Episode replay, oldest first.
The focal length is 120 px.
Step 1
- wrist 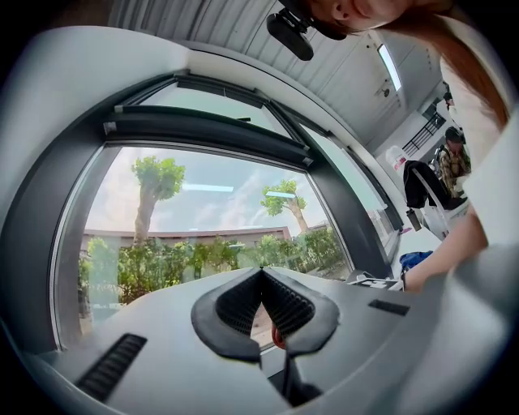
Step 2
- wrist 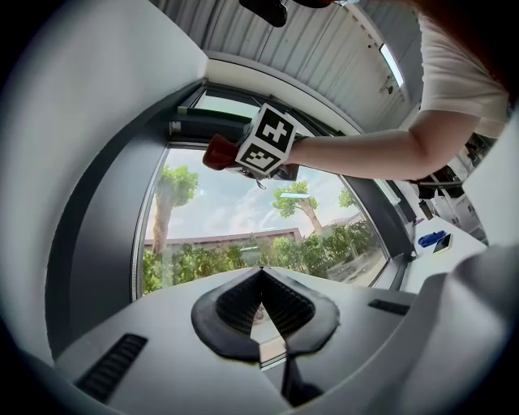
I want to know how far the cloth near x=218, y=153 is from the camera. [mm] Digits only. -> 243
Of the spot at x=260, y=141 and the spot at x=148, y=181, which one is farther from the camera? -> spot at x=148, y=181
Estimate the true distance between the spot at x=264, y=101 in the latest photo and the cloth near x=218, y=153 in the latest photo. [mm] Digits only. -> 1095
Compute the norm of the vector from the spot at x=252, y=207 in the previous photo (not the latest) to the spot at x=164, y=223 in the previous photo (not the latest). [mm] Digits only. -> 263
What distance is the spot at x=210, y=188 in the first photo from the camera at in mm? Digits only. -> 365
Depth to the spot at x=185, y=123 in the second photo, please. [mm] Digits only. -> 307
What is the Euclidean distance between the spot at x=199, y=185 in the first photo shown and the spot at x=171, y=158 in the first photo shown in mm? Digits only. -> 144
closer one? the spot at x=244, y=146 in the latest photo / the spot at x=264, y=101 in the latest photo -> spot at x=244, y=146 in the latest photo
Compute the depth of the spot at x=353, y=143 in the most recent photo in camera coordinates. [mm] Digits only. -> 158
